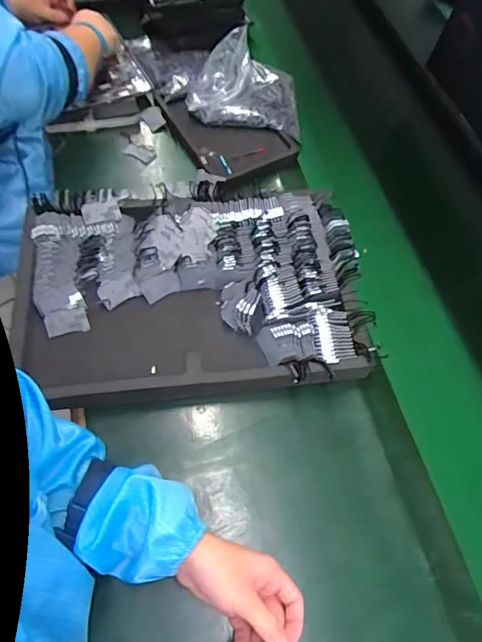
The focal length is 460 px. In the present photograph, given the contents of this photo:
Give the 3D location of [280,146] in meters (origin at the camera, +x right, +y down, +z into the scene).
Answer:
(0.064, -0.288, 0.754)

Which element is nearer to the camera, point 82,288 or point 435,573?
point 435,573

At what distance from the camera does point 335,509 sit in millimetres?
506

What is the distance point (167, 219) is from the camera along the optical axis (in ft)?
2.047

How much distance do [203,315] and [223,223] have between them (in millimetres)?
135

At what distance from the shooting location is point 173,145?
77.2cm

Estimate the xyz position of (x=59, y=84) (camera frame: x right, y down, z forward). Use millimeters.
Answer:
(-242, -316, 610)

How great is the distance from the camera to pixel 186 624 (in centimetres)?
45.8

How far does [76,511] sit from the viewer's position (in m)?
0.435

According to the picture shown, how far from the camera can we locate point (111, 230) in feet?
2.066

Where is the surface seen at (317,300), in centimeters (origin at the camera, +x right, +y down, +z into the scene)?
(9.7, -2.6, 57.9)

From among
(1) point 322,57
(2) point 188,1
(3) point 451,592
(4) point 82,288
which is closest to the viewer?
(3) point 451,592

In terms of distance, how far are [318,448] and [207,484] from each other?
0.134m

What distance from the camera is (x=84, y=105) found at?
0.770 meters

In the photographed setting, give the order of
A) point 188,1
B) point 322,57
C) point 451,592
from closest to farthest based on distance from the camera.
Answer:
point 451,592
point 188,1
point 322,57

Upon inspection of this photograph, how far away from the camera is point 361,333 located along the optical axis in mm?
568

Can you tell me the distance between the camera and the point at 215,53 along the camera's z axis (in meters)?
0.790

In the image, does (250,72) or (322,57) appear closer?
(250,72)

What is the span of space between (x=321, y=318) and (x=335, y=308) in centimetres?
2.5

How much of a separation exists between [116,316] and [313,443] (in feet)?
0.960

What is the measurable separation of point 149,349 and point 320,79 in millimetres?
1147

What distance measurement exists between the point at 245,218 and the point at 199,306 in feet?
0.473

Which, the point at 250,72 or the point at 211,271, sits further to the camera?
the point at 250,72
